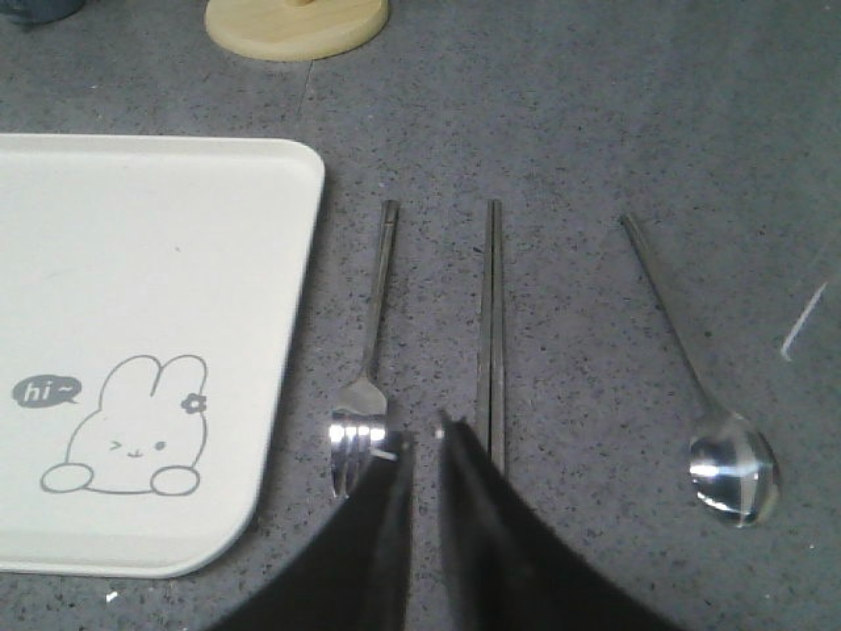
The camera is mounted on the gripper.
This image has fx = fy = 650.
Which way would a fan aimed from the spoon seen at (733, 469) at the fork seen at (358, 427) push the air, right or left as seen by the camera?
left
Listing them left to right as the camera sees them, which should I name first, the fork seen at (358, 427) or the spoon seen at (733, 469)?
the fork
